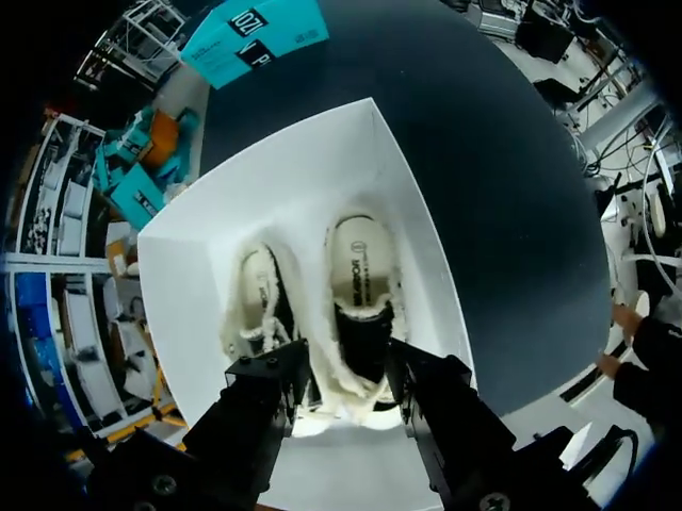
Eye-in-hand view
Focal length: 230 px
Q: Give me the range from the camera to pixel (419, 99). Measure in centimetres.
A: 26.6 cm.
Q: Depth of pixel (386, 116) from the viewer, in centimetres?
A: 27.6 cm.
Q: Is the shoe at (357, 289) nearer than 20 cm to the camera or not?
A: No.
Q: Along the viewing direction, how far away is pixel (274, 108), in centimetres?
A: 31.3 cm.
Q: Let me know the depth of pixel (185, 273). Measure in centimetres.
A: 24.9 cm.
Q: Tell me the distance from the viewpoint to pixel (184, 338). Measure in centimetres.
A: 21.2 cm.
